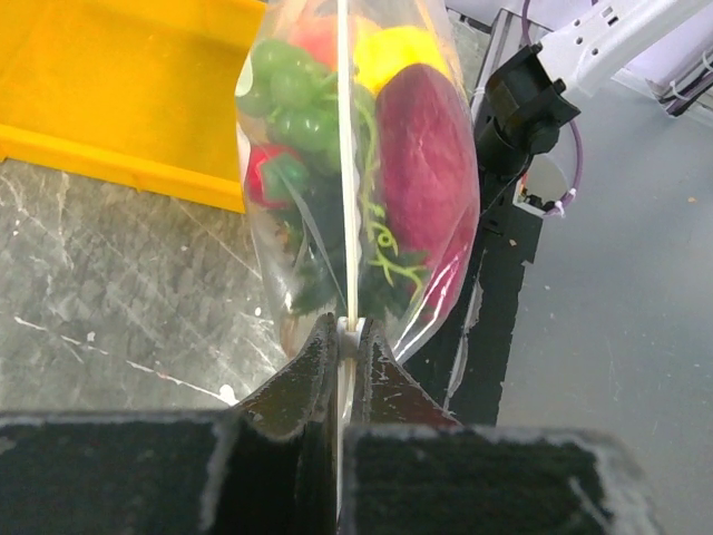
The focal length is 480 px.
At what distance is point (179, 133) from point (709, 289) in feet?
2.176

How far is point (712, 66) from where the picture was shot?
65.1 cm

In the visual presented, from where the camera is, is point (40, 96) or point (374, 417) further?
point (40, 96)

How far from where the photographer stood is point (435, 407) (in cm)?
7.8

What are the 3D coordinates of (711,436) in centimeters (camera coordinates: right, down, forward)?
(39.0, 18.5, 50.6)

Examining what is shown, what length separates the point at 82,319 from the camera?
427 mm

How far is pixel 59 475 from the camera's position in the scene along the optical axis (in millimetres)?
32

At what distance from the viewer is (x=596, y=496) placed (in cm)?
3.0

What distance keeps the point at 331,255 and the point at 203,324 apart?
319mm

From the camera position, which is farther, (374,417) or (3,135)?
(3,135)

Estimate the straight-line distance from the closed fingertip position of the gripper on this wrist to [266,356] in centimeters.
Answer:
31.4

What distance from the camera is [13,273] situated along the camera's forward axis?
0.430 m

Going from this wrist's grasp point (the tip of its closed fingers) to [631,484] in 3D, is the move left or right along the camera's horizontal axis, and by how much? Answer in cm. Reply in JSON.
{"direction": "right", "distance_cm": 1.8}

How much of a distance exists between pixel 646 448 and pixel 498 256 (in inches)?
9.91

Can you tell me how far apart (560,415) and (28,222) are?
21.46 inches

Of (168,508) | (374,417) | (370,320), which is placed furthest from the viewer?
(370,320)

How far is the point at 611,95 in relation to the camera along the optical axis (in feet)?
2.293

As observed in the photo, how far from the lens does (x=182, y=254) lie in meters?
0.468

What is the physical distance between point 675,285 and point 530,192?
0.216m

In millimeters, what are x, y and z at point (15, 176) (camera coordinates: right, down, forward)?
(-323, -86, 464)

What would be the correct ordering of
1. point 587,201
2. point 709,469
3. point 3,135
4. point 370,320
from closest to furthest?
point 370,320, point 3,135, point 709,469, point 587,201

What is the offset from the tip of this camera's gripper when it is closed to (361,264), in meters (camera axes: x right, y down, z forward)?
(0.002, -0.019, 0.002)

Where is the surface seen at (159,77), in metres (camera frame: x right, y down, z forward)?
(-0.218, -0.211, 0.541)

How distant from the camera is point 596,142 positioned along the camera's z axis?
65.1 cm

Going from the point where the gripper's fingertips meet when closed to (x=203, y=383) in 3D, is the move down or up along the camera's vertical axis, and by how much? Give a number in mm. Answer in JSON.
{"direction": "down", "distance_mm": 84}

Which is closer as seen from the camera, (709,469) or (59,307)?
(59,307)

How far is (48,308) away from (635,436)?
0.581m
